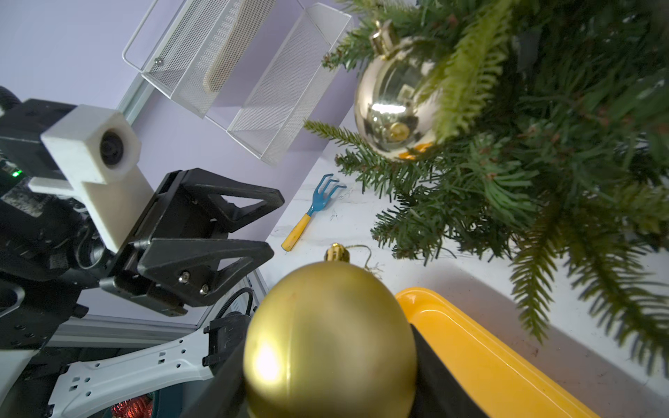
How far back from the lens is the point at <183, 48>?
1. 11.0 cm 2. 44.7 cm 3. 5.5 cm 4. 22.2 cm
2
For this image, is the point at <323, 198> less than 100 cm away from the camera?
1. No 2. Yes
2
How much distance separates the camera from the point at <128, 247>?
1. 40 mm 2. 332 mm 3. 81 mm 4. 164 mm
4
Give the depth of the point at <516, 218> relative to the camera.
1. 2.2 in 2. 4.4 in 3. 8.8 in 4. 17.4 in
2
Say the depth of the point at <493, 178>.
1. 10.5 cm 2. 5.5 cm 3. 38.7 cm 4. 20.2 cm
1
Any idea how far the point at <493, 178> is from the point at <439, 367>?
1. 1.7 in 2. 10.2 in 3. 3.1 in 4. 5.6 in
3
